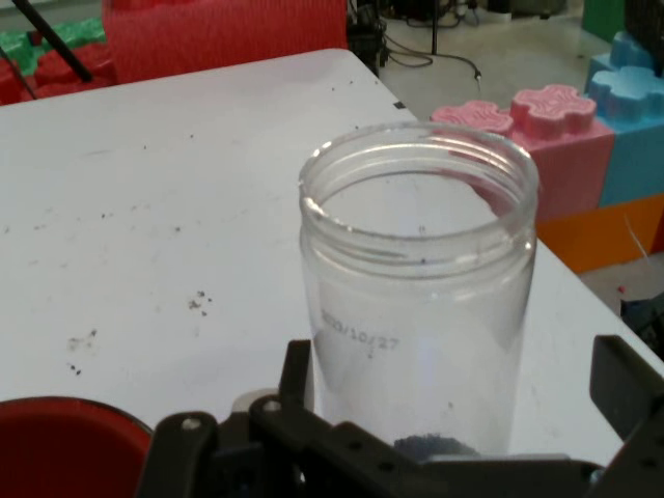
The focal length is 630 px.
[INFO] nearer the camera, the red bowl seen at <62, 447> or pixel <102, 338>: The red bowl seen at <62, 447>.
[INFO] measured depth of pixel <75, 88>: 86.9 cm.
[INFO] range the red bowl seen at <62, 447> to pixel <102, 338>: 11.9 cm.
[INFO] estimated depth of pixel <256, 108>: 64.3 cm.
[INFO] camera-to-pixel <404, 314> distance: 15.4 cm.
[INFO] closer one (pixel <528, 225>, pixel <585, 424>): Pixel <528, 225>.
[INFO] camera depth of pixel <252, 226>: 47.1 cm.
